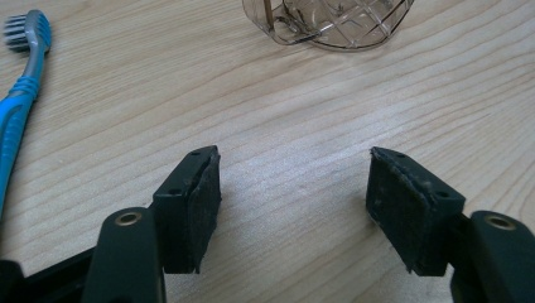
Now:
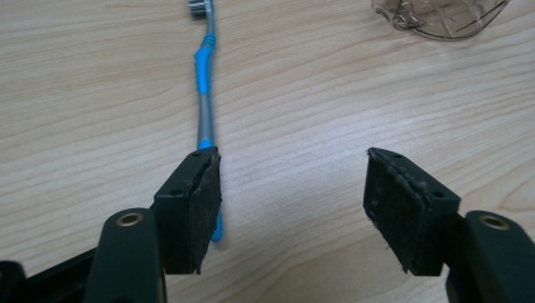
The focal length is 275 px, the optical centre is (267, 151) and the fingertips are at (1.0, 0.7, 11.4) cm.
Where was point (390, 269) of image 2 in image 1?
out of view
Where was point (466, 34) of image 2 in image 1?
[373, 42]
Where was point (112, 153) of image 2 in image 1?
out of view
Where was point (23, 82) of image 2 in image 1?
out of view
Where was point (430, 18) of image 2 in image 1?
[324, 26]
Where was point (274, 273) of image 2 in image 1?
out of view
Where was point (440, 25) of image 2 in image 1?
[338, 34]
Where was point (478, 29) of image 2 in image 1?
[386, 34]
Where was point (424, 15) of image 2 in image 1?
[316, 23]
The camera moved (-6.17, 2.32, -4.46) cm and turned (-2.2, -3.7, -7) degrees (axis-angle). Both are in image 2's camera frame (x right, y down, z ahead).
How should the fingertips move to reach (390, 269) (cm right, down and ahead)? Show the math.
In image 1: out of view, so can't triangulate
Depth by eye ~ 12.0 cm
Right of the camera = (x - centre x) * depth / focal length = (390 - 267) * 12.0 / 275 = 5.4 cm
Down from the camera = (y - centre y) * depth / focal length = (269 - 151) * 12.0 / 275 = 5.1 cm
From the fingertips = (right, down, depth) - fingertips = (5.4, 5.1, 12.0) - (1.0, 0.7, 11.4) = (4.4, 4.4, 0.6) cm
Between the fingers? no
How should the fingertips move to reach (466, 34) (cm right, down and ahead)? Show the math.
In image 1: (373, 42)
Lens distortion: small
Corrected for the turn = (373, 42) rotated by (2.2, 3.7, 7) degrees = (410, 42)
Parallax in x = 410 - 466 = -56 px
Pixels from centre = 410 - 267 = 143 px
Depth = (focal length * move right - pixels from centre * move ahead) / parallax = (275 * (-6.17) - 143 * (-4.46)) / (-56) = (-1696.75 - (-637.78)) / (-56) = -1058.97 / (-56) = 18.9 cm
Right of the camera ~ 13.8 cm
Down from the camera ~ -8.2 cm
From the fingertips = (right, down, depth) - fingertips = (13.8, -8.2, 18.9) - (1.0, 0.7, 11.4) = (12.8, -8.9, 7.5) cm
Between the fingers? no
